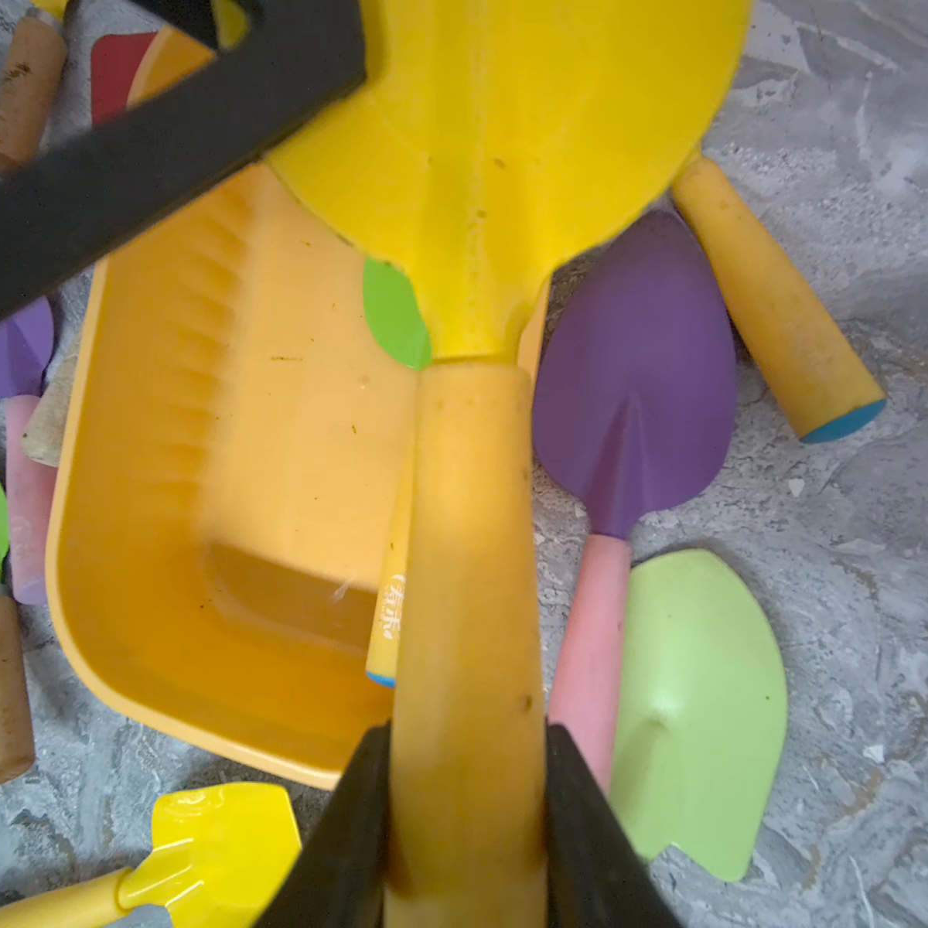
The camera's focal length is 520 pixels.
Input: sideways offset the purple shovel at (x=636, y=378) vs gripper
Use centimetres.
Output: Right by 6.2 centimetres
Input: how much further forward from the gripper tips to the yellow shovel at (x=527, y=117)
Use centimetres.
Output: 3.7 centimetres
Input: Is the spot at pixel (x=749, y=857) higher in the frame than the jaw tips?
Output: No
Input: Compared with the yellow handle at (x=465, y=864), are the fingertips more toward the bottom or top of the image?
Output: Top
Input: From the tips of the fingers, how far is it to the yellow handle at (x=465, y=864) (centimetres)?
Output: 2.8 centimetres
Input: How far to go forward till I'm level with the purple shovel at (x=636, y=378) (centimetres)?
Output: 12.9 centimetres
